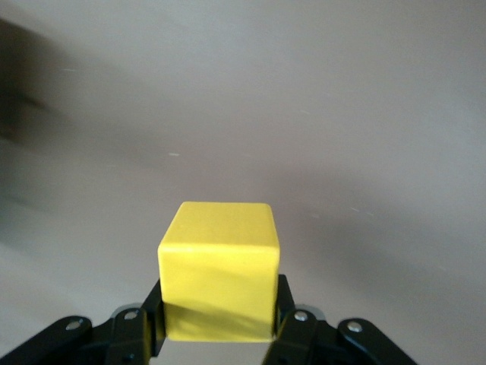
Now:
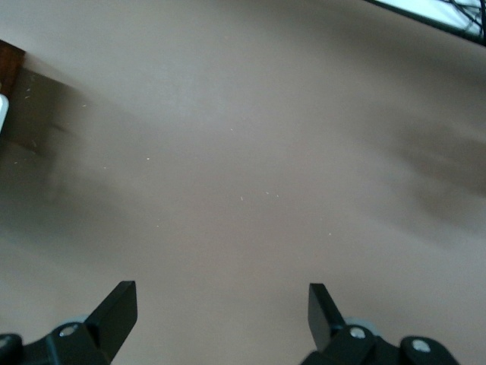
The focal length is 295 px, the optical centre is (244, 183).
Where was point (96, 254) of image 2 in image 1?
[112, 276]
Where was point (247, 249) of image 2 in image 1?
[318, 282]
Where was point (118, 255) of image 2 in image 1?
[141, 278]
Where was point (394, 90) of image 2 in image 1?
out of view
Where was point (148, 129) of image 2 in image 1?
[170, 108]
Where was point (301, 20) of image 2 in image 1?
out of view
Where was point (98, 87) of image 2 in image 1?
[85, 36]
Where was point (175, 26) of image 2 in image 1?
out of view
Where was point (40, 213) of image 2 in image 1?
[30, 222]
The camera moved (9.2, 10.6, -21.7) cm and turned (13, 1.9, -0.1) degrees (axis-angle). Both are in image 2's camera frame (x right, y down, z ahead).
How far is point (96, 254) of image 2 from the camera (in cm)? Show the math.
Same point in image 1: (112, 276)
Lens distortion: small
Without the rotation = (112, 276) rotated by (-13, -1.9, 0.1) degrees = (85, 359)
Shift in y = 359 - 254 = 105 px
Pixels from centre = 359 - 183 = 176 px
Depth = (focal length * move down - pixels from centre * move ahead) / shift = (295 * 10.6 - 176 * (-21.7)) / 105 = (3127 - (-3819.2)) / 105 = 6946.2 / 105 = 66.2 cm
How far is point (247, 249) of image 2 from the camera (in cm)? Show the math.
Same point in image 1: (318, 282)
Lens distortion: small
Without the rotation = (318, 282) rotated by (-13, -1.9, 0.1) degrees = (315, 363)
Shift in y = 363 - 249 = 114 px
Pixels from centre = 363 - 183 = 180 px
Depth = (focal length * move down - pixels from centre * move ahead) / shift = (295 * 10.6 - 180 * (-21.7)) / 114 = (3127 - (-3906)) / 114 = 7033 / 114 = 61.7 cm
